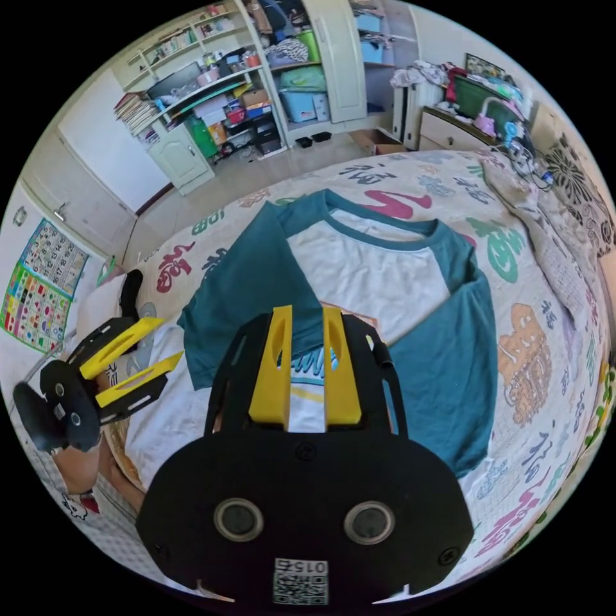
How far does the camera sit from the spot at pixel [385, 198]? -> Along the camera's viewing axis, the spot at pixel [385, 198] is 25.9 centimetres out.
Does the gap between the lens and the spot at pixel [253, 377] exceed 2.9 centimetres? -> yes
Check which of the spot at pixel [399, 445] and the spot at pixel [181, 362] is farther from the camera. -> Of the pair the spot at pixel [399, 445] and the spot at pixel [181, 362], the one farther out is the spot at pixel [181, 362].
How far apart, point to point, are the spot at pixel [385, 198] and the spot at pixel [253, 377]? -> The spot at pixel [385, 198] and the spot at pixel [253, 377] sit about 33.2 centimetres from each other.
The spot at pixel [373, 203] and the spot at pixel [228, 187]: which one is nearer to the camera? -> From the camera's viewpoint, the closer of the spot at pixel [373, 203] and the spot at pixel [228, 187] is the spot at pixel [373, 203].
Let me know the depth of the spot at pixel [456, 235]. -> The spot at pixel [456, 235] is at a depth of 20.0 centimetres.
